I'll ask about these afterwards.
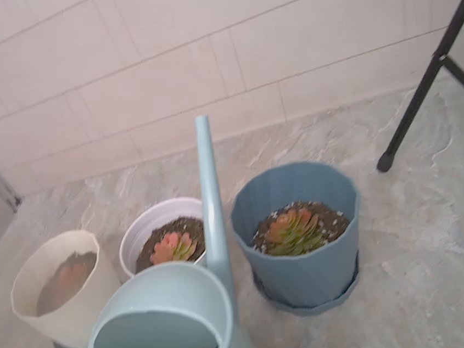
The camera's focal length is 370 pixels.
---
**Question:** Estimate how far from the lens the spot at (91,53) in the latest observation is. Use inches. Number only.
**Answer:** 27.9

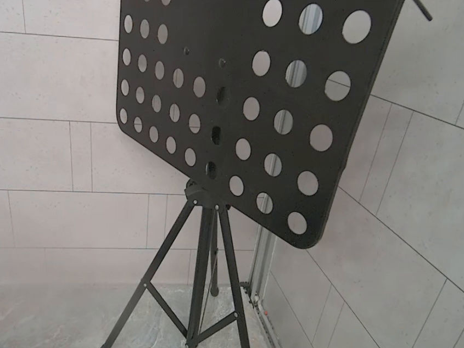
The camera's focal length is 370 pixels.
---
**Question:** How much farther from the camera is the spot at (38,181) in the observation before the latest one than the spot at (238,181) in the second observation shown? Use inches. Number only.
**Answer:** 18.9

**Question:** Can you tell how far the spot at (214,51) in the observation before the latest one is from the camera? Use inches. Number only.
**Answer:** 27.8

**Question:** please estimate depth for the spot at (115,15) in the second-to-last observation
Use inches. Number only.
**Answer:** 26.2

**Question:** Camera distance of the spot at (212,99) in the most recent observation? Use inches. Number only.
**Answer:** 17.8

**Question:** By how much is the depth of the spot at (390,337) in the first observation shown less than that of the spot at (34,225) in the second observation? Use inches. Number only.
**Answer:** 10.0

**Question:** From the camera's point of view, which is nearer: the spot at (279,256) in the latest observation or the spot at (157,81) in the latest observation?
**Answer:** spot at (157,81) in the latest observation

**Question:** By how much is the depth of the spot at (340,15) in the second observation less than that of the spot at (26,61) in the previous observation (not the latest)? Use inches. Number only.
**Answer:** 15.4

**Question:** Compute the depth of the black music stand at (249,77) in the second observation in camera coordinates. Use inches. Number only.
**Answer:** 16.1

